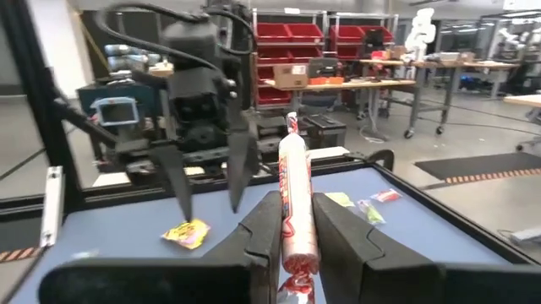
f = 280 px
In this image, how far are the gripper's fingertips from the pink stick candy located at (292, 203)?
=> My estimate: 1.2cm.
